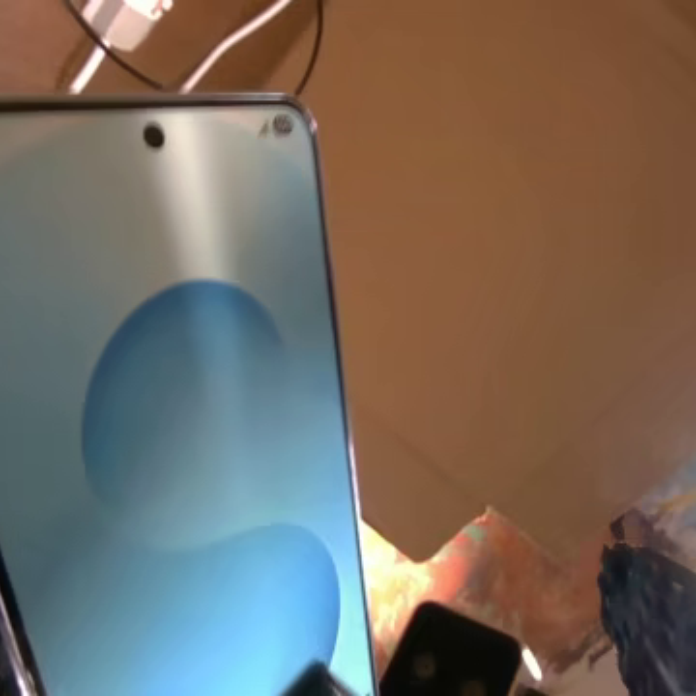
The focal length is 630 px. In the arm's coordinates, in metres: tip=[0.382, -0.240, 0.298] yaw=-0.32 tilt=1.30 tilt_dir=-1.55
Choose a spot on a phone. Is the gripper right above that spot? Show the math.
Phone: pixel (89, 231)
Going straight down, the gripper lands at: (181, 450)
Error right in the picture ≈ 0.018 m, after correcting for the viewing angle (in raw pixels, the point is left of the landing spot)
Error up in the picture ≈ 0.012 m
Picture right, in the arm's axes = (cos(yaw), sin(yaw)) = (cos(-0.32), sin(-0.32)) = (0.949, -0.315)
Picture up, in the arm's axes = (-sin(yaw), cos(yaw)) = (0.315, 0.949)
Move = error right × picture right + error up × picture up = 0.018 × (0.949, -0.315) + 0.012 × (0.315, 0.949) = (0.021, 0.006) m
New position = tip + move = (0.382, -0.240) + (0.021, 0.006) = (0.403, -0.234) m
Length of the move = √(0.021² + 0.006²) = 0.022 m
Lined up (within 0.02 m)? 0.022 ≥ 0.02, so no
